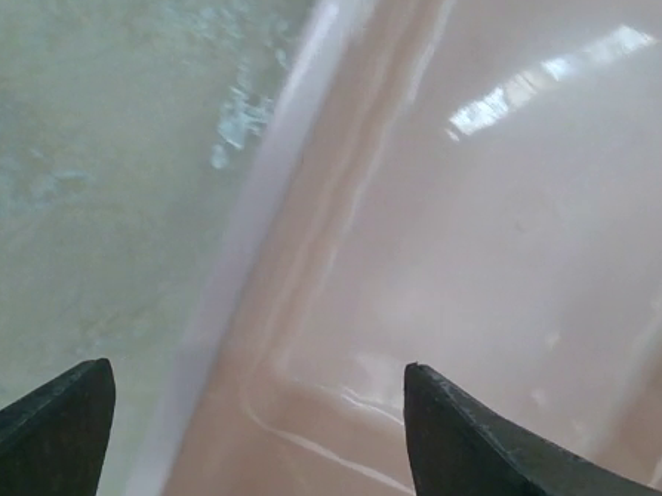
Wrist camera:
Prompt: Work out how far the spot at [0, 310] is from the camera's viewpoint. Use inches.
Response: 13.1 inches.

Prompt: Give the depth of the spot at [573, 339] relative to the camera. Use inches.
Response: 12.5 inches.

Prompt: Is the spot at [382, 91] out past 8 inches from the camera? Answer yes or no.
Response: Yes.

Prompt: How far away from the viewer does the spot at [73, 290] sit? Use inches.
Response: 13.0 inches.

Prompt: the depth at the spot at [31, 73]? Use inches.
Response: 12.2 inches.

